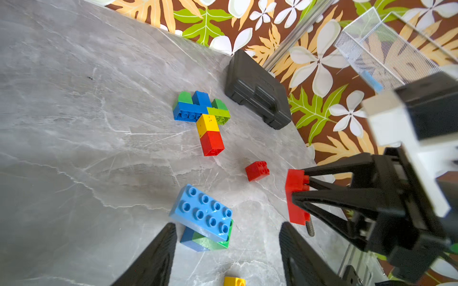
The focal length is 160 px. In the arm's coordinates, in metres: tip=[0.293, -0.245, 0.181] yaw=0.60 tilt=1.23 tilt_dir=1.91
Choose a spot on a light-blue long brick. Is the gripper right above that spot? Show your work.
Light-blue long brick: pixel (203, 211)
Going straight down, the gripper lands at: (150, 257)
Offset right in the image ≈ 0.019 m
Offset up in the image ≈ 0.032 m
Image right, in the arm's axes = (cos(yaw), sin(yaw)) = (cos(0.60), sin(0.60)) = (0.825, 0.565)
Image up, in the arm's axes = (-sin(yaw), cos(yaw)) = (-0.565, 0.825)
Move = offset right × image right + offset up × image up = 0.019 × (0.825, 0.565) + 0.032 × (-0.565, 0.825) = (-0.002, 0.037) m
New position = tip + move = (0.293, -0.245) + (-0.002, 0.037) = (0.291, -0.208) m
Distance to move = √((-0.002)² + 0.037²) = 0.037 m
Lined up (within 0.02 m)? 0.037 ≥ 0.02, so no
